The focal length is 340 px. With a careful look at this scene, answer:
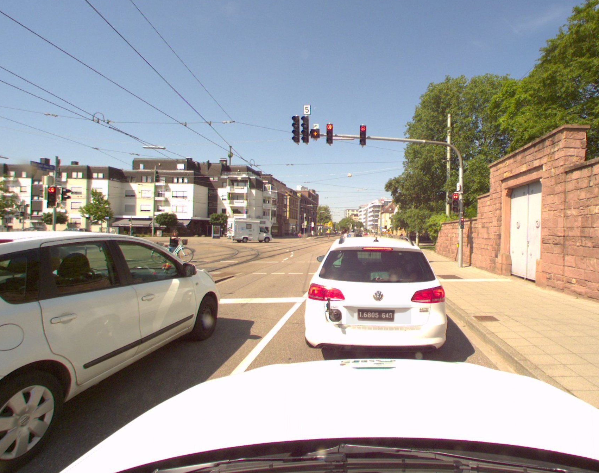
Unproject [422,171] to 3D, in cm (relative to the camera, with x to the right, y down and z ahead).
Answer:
(890, -463, 2317)

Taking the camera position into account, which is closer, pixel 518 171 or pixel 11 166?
pixel 518 171

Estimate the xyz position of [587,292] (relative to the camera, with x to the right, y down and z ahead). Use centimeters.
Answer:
(590, 115, 604)

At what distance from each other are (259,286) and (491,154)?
18.9 m

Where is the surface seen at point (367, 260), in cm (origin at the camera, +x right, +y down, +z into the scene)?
(79, 27, 379)

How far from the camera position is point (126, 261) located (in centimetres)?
390

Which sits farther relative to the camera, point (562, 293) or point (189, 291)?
point (562, 293)

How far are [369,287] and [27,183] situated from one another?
84715 mm

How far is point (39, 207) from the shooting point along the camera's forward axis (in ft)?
236

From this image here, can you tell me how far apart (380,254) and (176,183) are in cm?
7164

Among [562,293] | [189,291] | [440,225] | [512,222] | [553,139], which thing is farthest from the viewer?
[440,225]

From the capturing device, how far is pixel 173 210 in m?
70.8

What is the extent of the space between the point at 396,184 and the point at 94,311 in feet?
84.5

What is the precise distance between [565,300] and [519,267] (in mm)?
4005

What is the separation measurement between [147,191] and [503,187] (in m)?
70.2

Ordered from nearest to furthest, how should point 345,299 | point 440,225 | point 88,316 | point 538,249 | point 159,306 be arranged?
point 88,316, point 345,299, point 159,306, point 538,249, point 440,225

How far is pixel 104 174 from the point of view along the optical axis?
69380mm

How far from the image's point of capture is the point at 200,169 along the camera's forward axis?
7649 centimetres

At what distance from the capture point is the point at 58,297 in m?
2.99

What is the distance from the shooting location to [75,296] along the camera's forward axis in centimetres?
313

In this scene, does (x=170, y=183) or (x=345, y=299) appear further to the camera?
(x=170, y=183)

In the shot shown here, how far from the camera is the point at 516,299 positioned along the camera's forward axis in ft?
21.0

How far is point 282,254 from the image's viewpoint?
2359 cm
